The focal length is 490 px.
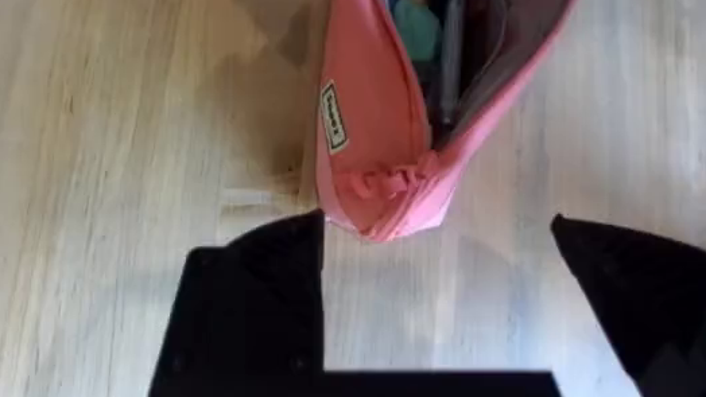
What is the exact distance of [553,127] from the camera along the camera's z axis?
335 mm

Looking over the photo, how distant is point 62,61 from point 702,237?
1.405ft

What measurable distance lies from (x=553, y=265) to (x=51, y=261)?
12.01 inches

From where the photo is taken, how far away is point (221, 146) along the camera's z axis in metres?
0.30

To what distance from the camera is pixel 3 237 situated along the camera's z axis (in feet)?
0.91

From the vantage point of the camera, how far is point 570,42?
0.35 meters

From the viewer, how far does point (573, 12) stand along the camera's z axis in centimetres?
35.4

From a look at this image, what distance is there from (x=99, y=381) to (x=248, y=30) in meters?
0.23

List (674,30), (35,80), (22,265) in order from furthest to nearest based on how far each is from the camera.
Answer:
(674,30)
(35,80)
(22,265)

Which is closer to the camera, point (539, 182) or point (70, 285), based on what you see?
point (70, 285)

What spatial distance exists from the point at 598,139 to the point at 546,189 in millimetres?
52

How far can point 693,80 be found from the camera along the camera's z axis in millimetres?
355

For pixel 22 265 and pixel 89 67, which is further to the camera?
pixel 89 67

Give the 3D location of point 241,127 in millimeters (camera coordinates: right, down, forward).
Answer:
(-71, -45, 308)

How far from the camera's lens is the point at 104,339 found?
27.5 centimetres

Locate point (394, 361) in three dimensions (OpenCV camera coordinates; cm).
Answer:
(2.4, 9.7, 29.3)

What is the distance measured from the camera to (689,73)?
0.36 meters

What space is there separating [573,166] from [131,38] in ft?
0.98

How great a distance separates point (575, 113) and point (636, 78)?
53 millimetres

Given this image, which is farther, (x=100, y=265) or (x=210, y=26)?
(x=210, y=26)

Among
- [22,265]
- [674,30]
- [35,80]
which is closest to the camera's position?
[22,265]

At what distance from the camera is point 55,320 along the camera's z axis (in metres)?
0.27

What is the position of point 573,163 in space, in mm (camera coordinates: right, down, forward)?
(145, -23, 332)
